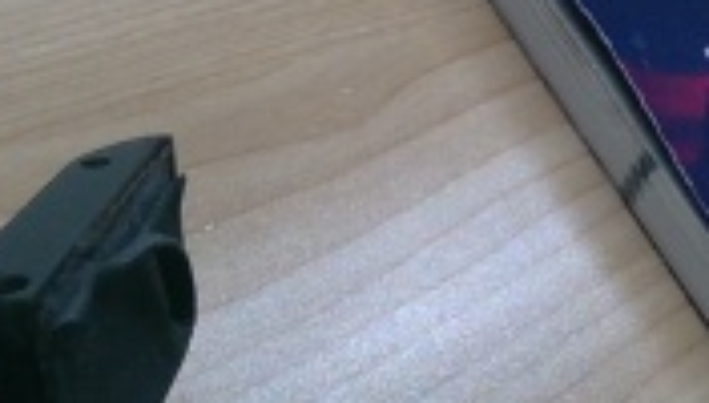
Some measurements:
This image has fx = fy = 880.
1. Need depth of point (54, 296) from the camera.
0.074 m
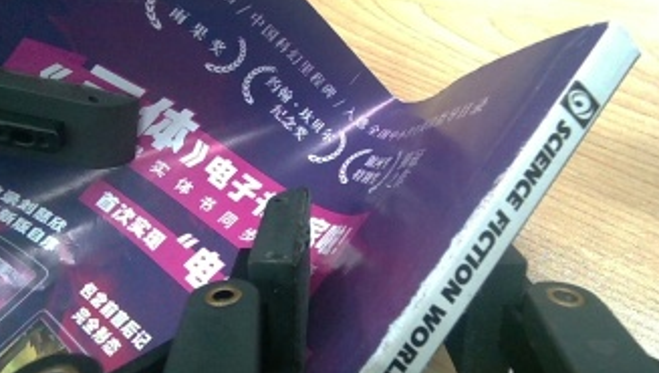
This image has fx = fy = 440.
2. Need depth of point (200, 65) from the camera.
0.130 m
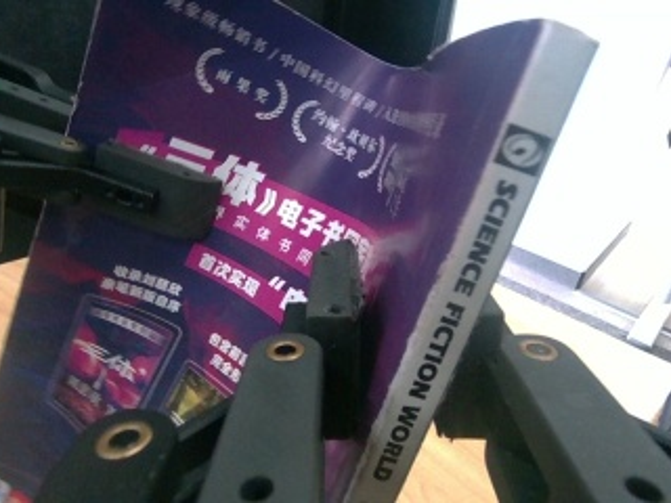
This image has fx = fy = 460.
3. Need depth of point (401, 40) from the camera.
1.406 m
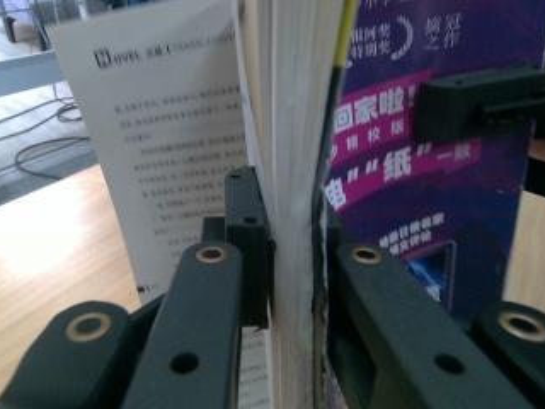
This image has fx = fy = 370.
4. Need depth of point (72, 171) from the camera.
1.557 m
